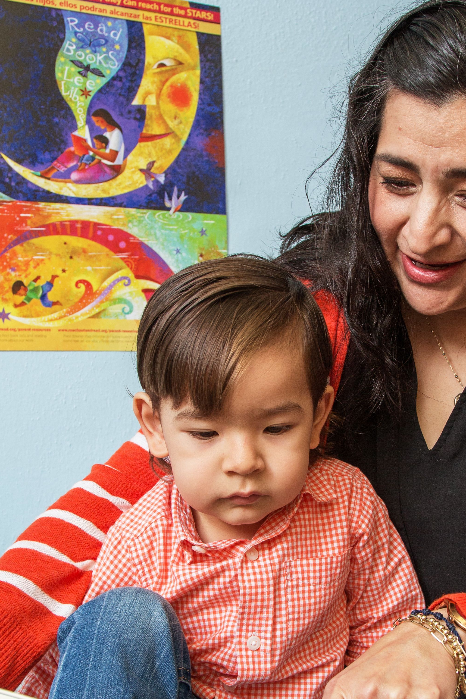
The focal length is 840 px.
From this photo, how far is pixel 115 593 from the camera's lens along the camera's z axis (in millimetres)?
810

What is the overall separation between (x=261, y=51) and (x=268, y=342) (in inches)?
53.6

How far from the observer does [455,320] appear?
1181 millimetres

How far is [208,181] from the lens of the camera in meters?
2.01

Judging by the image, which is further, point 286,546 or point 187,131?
point 187,131

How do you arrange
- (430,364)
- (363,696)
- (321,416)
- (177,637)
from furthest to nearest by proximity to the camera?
(430,364)
(321,416)
(177,637)
(363,696)

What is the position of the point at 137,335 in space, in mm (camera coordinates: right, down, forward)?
(-126, -16, 1138)

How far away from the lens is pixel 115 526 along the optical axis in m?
1.01

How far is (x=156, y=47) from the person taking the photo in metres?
1.98

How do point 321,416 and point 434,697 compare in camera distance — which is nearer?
point 434,697

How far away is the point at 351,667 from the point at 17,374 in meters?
1.29

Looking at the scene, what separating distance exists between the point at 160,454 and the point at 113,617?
24cm

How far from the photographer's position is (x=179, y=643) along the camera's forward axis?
2.75ft

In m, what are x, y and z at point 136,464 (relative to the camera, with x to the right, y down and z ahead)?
(-0.13, 0.15, 1.10)

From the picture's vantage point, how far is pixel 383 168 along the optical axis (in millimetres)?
1031

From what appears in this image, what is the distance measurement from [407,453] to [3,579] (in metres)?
0.54

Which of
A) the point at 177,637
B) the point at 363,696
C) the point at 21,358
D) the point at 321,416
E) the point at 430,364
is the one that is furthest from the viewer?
the point at 21,358

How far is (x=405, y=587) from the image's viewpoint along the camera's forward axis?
991 millimetres

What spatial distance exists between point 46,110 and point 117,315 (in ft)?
1.46

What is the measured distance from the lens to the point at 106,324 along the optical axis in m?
1.88

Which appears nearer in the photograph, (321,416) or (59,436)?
(321,416)

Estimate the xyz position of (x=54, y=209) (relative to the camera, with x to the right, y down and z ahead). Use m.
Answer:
(-0.37, -0.29, 1.86)

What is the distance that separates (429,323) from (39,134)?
103cm
